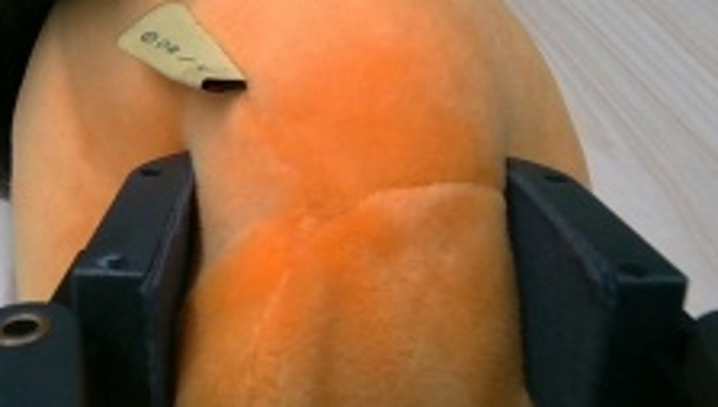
- Which of the point at <601, 193> or the small paper tag at <181, 43> is the shorter distance from the camera? Reply in plain English.
- The small paper tag at <181, 43> is closer to the camera.
- Distance of the point at <161, 113> from camera < 20 cm?
- yep
- Distance from the small paper tag at <181, 43> to the point at <453, 27>? Reply in plain English.
- 3.6 cm or so.
